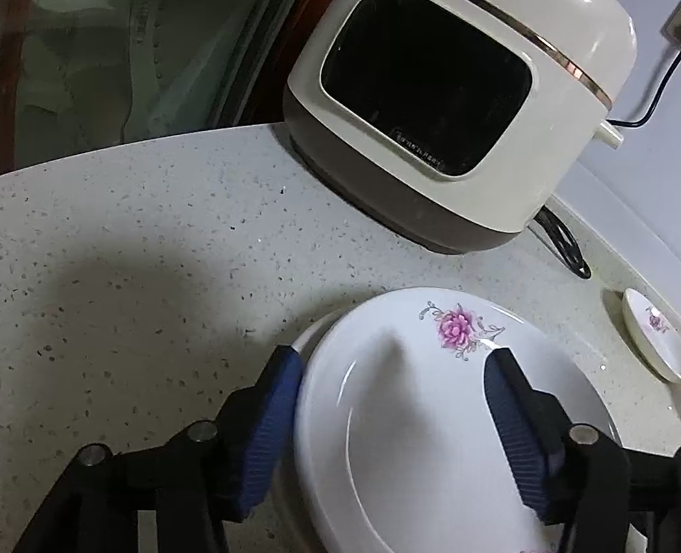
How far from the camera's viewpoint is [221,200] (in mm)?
210

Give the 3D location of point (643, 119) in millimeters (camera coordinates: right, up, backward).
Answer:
(344, 178, -335)

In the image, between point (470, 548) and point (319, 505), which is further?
point (470, 548)

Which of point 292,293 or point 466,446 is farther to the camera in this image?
point 292,293

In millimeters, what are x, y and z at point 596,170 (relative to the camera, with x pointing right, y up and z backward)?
(312, 129, -407)

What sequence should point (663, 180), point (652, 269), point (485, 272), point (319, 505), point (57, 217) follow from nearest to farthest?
point (319, 505) → point (57, 217) → point (485, 272) → point (663, 180) → point (652, 269)

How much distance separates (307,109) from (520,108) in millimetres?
130

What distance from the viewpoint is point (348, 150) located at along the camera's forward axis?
0.233 meters

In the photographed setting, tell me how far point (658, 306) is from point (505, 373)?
477 mm

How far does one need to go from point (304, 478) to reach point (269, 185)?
7.22 inches

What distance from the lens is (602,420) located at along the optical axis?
0.494 feet

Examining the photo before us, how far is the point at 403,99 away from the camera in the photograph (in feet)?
0.657

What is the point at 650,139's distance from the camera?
353 mm

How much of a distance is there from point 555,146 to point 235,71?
39.6 centimetres

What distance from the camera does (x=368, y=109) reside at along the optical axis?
211 mm

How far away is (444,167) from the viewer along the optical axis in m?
0.208

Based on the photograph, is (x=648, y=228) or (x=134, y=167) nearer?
(x=134, y=167)

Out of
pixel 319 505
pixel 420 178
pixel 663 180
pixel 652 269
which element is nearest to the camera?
pixel 319 505

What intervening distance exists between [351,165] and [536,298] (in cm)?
19.3

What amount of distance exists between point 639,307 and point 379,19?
45.0cm

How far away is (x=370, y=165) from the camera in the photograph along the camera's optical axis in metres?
0.230

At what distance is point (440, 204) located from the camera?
22.7cm

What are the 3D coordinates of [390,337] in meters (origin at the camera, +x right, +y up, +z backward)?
(0.019, -0.023, -0.152)
